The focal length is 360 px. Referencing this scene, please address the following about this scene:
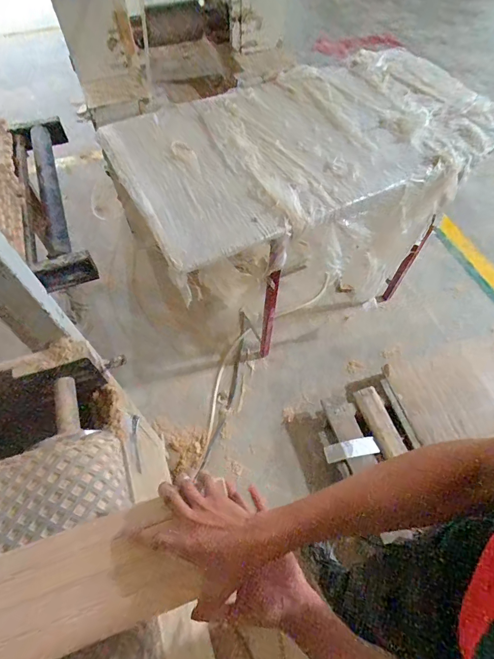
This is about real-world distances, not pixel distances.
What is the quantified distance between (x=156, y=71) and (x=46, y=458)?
1.765 meters

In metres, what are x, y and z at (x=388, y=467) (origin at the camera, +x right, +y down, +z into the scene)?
(0.152, 0.148, 0.386)

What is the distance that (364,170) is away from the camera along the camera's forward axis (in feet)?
3.434

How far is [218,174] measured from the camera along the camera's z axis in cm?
102.5

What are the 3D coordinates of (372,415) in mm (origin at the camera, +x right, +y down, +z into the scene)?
(478, 329, 1361)

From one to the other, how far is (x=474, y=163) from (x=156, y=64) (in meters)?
1.379

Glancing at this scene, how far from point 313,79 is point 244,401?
122.2 centimetres

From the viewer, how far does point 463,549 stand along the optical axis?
33.8cm

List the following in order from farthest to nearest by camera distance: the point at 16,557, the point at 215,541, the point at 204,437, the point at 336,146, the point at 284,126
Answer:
1. the point at 204,437
2. the point at 284,126
3. the point at 336,146
4. the point at 16,557
5. the point at 215,541

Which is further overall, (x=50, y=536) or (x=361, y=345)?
(x=361, y=345)

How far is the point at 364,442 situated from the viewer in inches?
52.42

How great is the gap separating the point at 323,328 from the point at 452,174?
2.637ft

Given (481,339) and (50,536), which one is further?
(481,339)

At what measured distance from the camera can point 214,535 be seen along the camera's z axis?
0.392 m

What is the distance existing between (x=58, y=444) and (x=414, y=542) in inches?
18.27

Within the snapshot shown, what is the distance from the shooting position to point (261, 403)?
154.3 cm

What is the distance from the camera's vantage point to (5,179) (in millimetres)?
911

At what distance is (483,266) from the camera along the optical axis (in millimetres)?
1886

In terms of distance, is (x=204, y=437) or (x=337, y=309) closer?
(x=204, y=437)

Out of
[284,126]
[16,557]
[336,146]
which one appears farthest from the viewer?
[284,126]

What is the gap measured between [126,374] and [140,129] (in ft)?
2.969

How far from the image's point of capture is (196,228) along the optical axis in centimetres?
92.3

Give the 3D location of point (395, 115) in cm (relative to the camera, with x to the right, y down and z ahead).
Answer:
(49.6, -71.7, 121.0)
